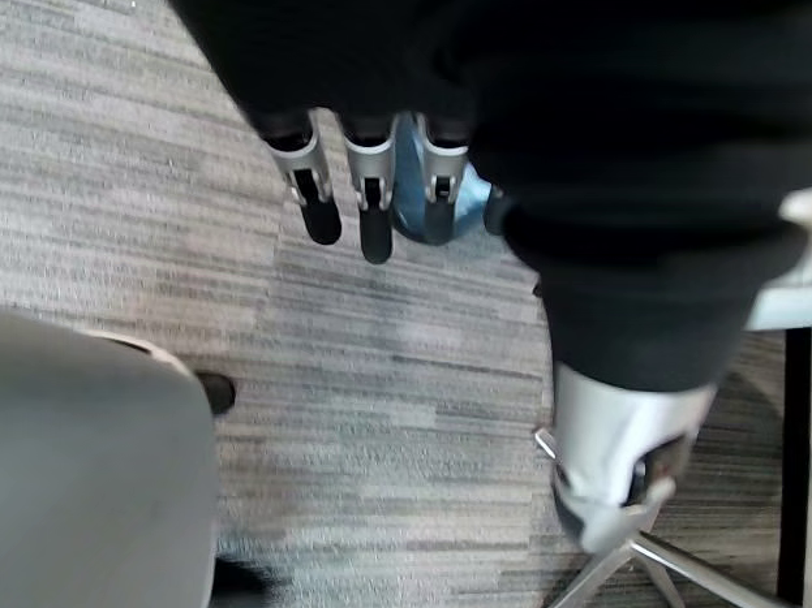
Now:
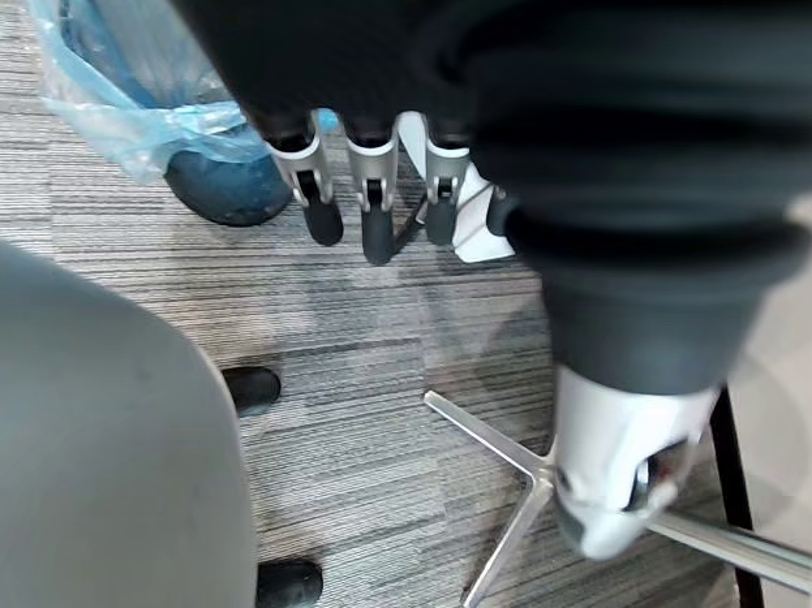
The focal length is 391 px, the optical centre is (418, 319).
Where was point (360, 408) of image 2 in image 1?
[478, 426]
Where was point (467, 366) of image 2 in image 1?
hidden
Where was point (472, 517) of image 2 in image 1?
[551, 555]
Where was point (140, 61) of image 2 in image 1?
hidden
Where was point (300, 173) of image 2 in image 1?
on the gripper
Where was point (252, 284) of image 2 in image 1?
[418, 295]
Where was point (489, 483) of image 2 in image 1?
hidden
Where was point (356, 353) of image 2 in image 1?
[486, 376]
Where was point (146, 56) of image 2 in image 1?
hidden
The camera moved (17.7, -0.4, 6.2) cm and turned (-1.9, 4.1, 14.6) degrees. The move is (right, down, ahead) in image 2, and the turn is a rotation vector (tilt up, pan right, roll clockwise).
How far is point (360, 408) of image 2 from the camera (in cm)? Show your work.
In image 1: (478, 426)
Lens distortion: small
Without the rotation = (478, 426) rotated by (1.9, -4.1, -14.6) degrees = (472, 397)
Parallax in x = 472 - 360 = 112 px
Pixels from centre = 472 - 418 = 54 px
Depth = (focal length * move right - pixels from centre * move ahead) / parallax = (391 * 17.7 - 54 * 6.2) / 112 = (6920.7 - 334.8) / 112 = 6585.9 / 112 = 58.8 cm
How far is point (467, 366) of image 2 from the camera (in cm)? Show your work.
In image 1: hidden, so can't triangulate
Estimated depth ~ 65.1 cm
